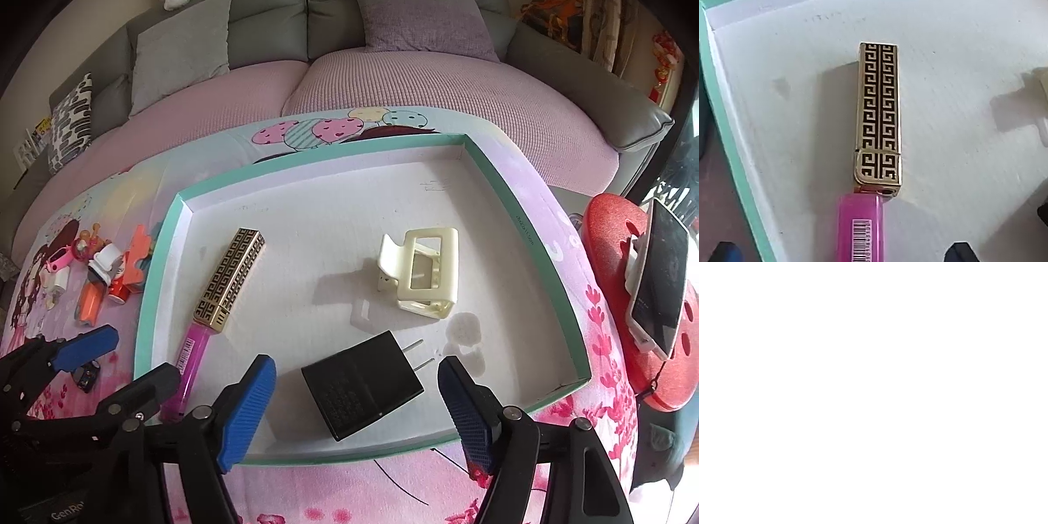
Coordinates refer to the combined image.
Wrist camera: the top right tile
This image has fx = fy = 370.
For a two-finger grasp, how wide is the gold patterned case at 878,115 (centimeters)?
I'd put it at 2.0 cm.
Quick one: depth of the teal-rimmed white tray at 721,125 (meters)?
I'd estimate 0.155 m.
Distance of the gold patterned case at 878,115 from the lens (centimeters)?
I'd estimate 17.2 cm.
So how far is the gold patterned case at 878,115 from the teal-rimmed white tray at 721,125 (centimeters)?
7.1 cm
